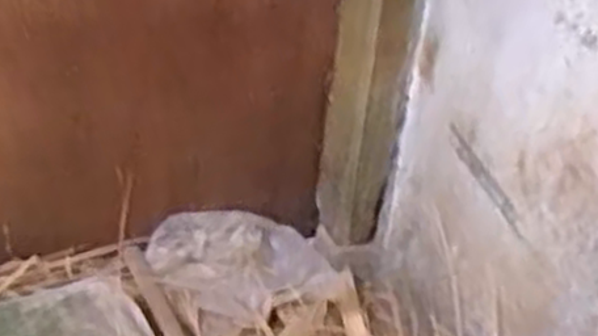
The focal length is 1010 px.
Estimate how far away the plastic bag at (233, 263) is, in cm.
137.2
